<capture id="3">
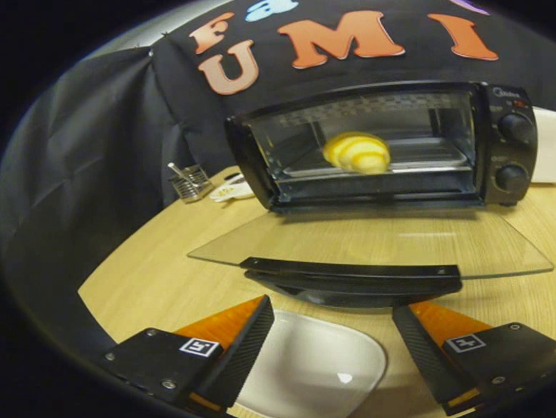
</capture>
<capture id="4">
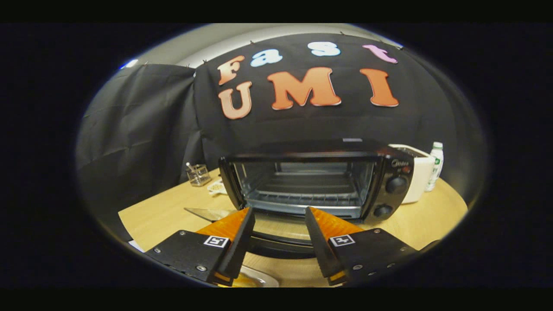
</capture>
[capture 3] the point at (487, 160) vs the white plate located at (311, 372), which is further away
the point at (487, 160)
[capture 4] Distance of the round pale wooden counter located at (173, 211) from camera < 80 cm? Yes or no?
Yes
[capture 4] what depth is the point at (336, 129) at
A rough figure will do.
It's roughly 67 cm from the lens.
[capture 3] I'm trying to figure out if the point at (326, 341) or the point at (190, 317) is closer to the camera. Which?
The point at (326, 341) is nearer.
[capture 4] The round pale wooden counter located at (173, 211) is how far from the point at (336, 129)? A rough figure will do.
Estimated: 82 cm.
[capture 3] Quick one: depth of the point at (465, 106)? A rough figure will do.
About 15 cm.
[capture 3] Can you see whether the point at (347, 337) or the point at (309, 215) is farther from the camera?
I'd go with the point at (309, 215).
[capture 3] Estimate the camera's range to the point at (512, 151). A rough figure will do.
Close to 13 cm.
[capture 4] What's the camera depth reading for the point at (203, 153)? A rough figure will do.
Around 108 cm.
